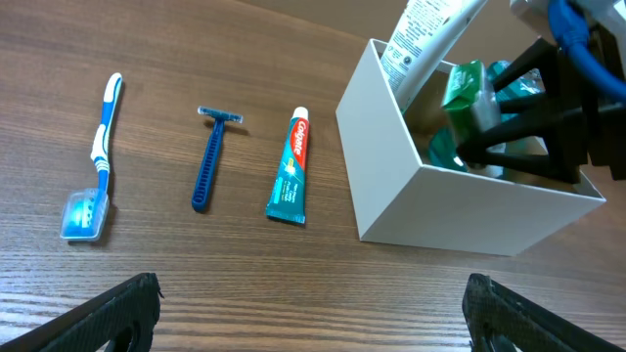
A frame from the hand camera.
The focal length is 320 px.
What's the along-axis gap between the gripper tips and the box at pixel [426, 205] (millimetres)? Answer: Roughly 143 millimetres
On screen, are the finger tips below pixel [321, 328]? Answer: Nope
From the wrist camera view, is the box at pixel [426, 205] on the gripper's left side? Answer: Nope
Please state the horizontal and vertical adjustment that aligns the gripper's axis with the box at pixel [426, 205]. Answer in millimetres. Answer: 89 millimetres right / 58 millimetres down
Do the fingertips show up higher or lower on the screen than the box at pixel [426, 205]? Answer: Lower
